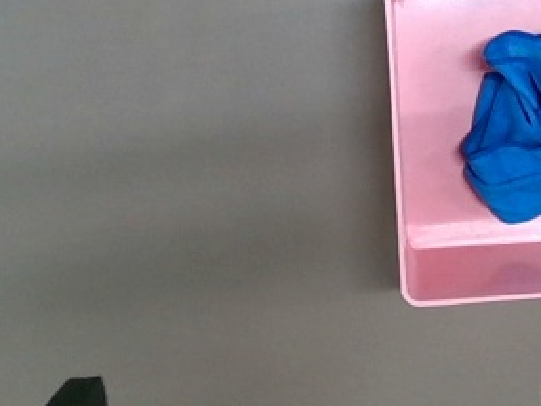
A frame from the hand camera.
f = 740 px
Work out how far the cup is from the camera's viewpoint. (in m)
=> Not in the image.
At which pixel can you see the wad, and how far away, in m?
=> (530,136), 0.556 m
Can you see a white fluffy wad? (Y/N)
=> N.
